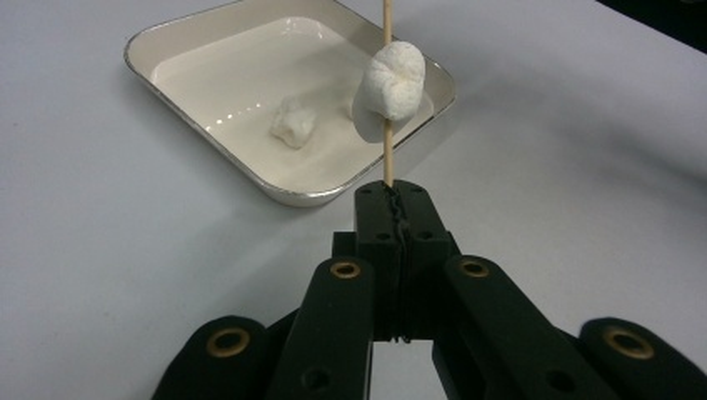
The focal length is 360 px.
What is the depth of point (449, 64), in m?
0.278
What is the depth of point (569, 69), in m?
0.309
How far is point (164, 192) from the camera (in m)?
0.167
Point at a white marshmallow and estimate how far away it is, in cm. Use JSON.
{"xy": [292, 122], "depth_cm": 18.5}
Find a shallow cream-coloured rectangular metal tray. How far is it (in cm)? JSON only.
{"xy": [254, 52], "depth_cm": 23.8}
